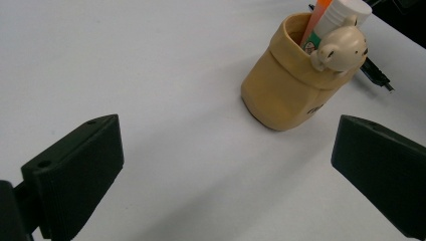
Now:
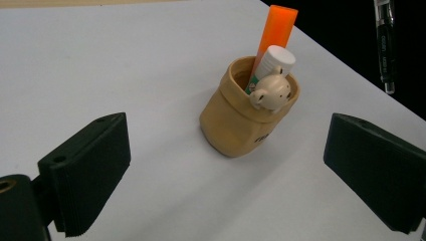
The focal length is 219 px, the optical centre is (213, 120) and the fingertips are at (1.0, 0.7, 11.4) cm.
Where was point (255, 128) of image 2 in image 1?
[312, 96]
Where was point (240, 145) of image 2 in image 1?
[290, 116]
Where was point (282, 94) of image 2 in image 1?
[358, 50]
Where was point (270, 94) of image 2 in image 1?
[343, 50]
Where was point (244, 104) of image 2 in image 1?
[302, 66]
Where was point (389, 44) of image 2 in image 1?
out of view
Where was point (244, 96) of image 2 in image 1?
[304, 56]
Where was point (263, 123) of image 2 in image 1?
[322, 89]
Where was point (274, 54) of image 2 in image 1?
[345, 2]
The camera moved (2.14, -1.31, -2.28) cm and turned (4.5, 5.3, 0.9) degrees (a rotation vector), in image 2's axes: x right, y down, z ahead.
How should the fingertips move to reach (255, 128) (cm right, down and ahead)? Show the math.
In image 1: (312, 96)
Lens distortion: small
With the camera's turn undone = (312, 96) rotated by (-4.5, -5.3, -0.9) degrees = (288, 113)
Parallax in x = 288 - 255 = 33 px
Pixels from centre = 288 - 213 = 75 px
Depth = (focal length · move right - pixels from centre · move ahead) / parallax = (219 · 2.14 - 75 · (-2.28)) / 33 = (468.66 - (-171)) / 33 = 639.66 / 33 = 19.4 cm
Right of the camera = (x - centre x) · depth / focal length = (255 - 213) · 19.4 / 219 = 3.7 cm
Down from the camera = (y - centre y) · depth / focal length = (128 - 120) · 19.4 / 219 = 0.7 cm
From the fingertips = (right, down, depth) - fingertips = (3.7, 0.7, 19.4) - (1.0, 0.7, 11.4) = (2.7, 0.0, 8.0) cm
Is that point where the fingertips would close? no
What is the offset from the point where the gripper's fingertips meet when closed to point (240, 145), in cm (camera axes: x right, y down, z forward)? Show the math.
In image 1: (290, 116)
Lens distortion: small
With the camera's turn undone = (290, 116) rotated by (-4.5, -5.3, -0.9) degrees = (268, 132)
Parallax in x = 268 - 240 = 28 px
Pixels from centre = 268 - 213 = 55 px
Depth = (focal length · move right - pixels from centre · move ahead) / parallax = (219 · 2.14 - 55 · (-2.28)) / 28 = (468.66 - (-125.4)) / 28 = 594.06 / 28 = 21.2 cm
Right of the camera = (x - centre x) · depth / focal length = (240 - 213) · 21.2 / 219 = 2.6 cm
Down from the camera = (y - centre y) · depth / focal length = (145 - 120) · 21.2 / 219 = 2.4 cm
From the fingertips = (right, down, depth) - fingertips = (2.6, 2.4, 21.2) - (1.0, 0.7, 11.4) = (1.6, 1.7, 9.8) cm
Is that point where the fingertips would close? no
